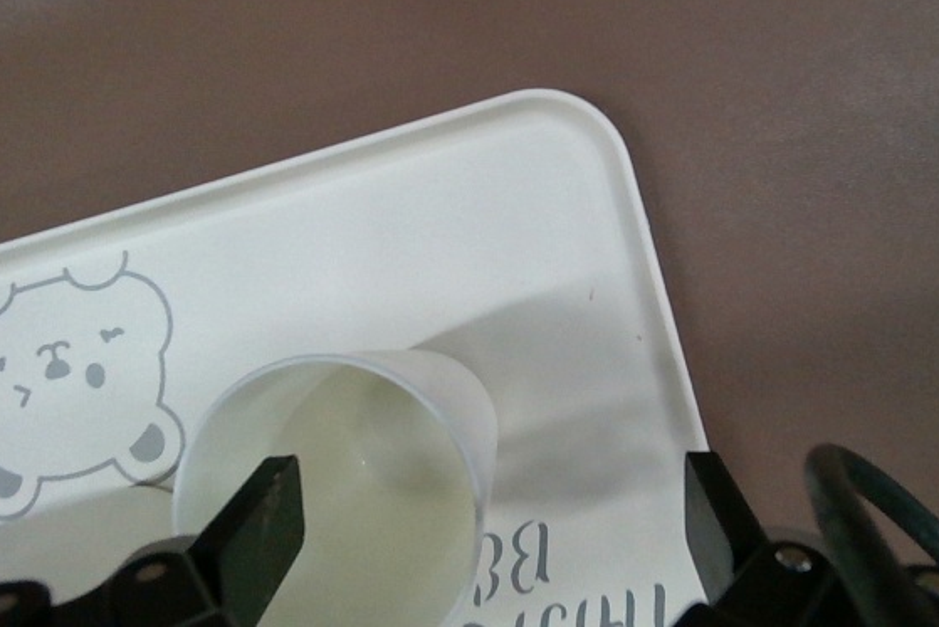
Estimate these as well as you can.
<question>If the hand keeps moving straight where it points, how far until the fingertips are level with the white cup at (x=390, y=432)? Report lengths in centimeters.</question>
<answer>6.9 cm.</answer>
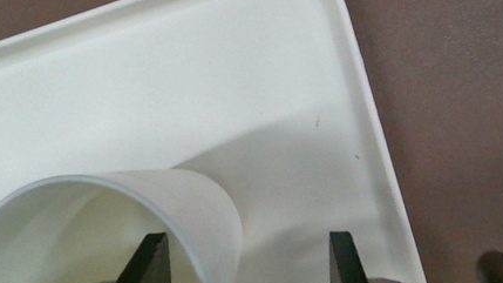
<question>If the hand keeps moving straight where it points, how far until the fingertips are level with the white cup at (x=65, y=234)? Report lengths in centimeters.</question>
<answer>0.5 cm.</answer>
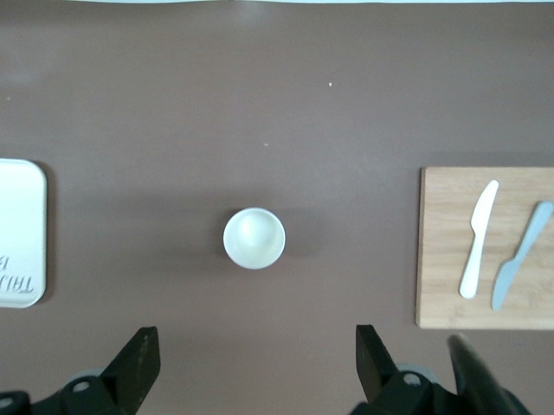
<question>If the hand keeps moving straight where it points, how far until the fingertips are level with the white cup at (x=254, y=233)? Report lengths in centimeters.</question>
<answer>29.5 cm.</answer>
